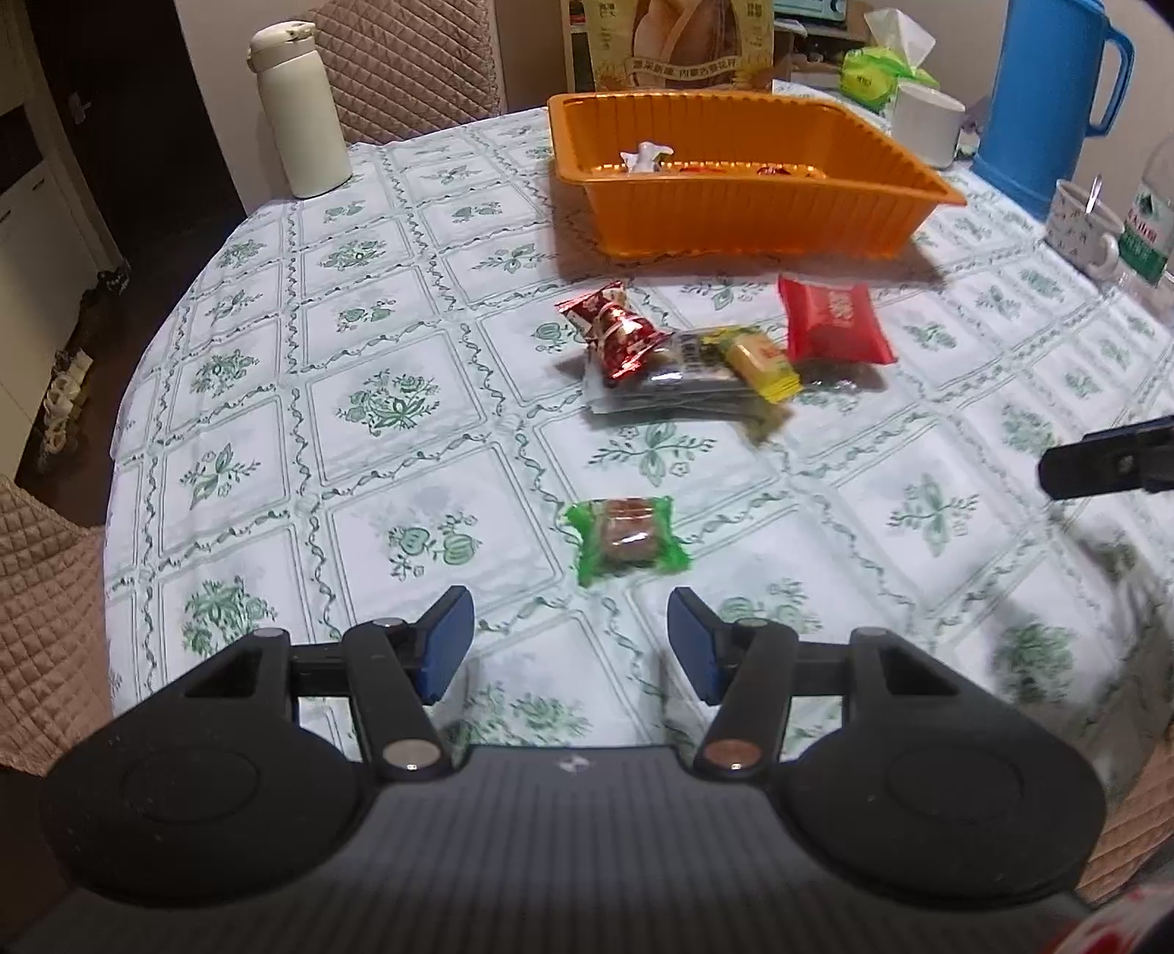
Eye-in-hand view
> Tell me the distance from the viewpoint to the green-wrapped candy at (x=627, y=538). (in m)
The camera is 0.198m from the green-wrapped candy at (x=627, y=538).
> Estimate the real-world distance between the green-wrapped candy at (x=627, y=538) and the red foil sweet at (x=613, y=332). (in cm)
9.2cm or so.
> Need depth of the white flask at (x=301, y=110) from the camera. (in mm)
Approximately 387mm.
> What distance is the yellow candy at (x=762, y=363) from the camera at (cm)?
About 22.2cm.
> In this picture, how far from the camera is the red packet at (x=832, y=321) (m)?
Close to 0.233m.
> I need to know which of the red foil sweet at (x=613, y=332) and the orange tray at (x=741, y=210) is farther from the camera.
Looks like the orange tray.
